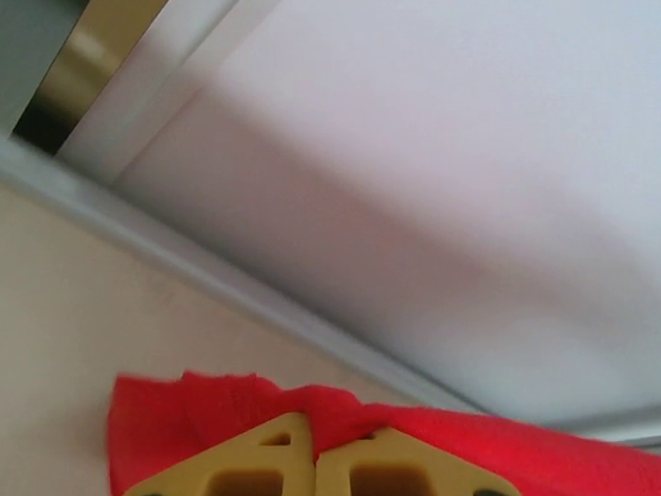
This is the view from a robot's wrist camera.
The actual distance between the point at <258, 129> and the point at <423, 50> is close to 17.3 cm.
Relative to the camera, the point at <423, 50> sits at a depth of 41.2 cm.
The segment joining the point at <610, 274> and the point at <471, 237> has a length of 18.4 cm.
The distance from the camera to the point at <370, 322> is 74.8 cm.
The real-world distance between the point at <87, 67> and the point at <331, 440> is approximately 46.7 cm.
